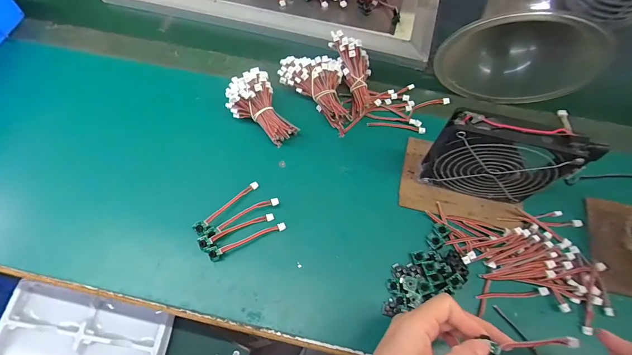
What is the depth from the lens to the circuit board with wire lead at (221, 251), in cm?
38.7
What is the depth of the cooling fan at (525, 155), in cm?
36.4
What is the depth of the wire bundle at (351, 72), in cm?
46.4
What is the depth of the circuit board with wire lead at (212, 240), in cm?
38.8
